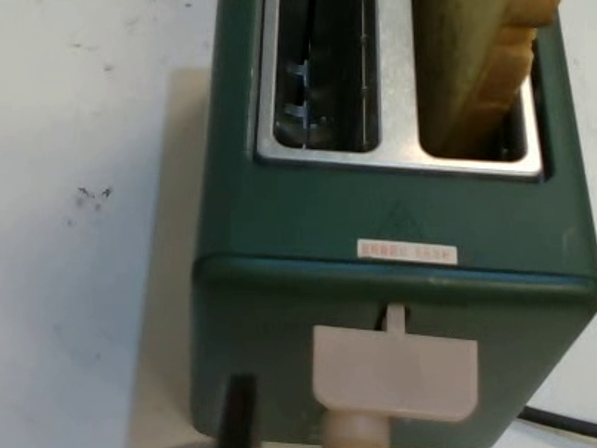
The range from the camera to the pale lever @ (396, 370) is 27 centimetres.
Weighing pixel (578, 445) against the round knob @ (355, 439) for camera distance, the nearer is the round knob @ (355, 439).
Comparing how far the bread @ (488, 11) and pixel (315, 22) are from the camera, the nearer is the bread @ (488, 11).
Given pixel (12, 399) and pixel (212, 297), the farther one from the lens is pixel (12, 399).
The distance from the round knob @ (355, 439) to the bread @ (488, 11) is 15 centimetres.
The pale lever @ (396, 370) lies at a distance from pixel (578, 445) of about 18 centimetres.
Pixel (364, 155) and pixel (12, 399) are 21 centimetres apart.
